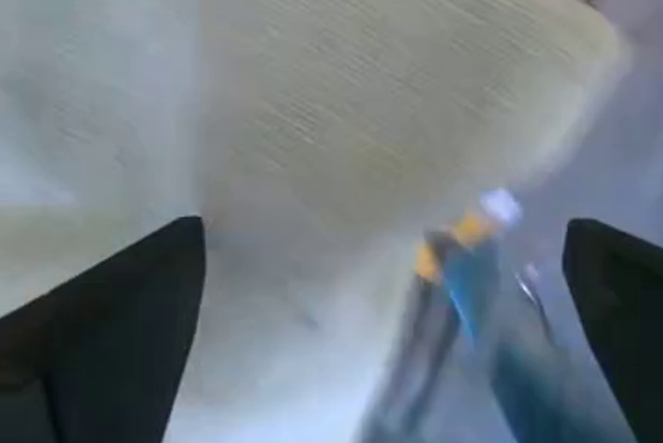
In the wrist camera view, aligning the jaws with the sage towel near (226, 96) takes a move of 2.9 cm to the left and 2.3 cm up.
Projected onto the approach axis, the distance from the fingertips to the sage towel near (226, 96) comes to 2.3 cm.
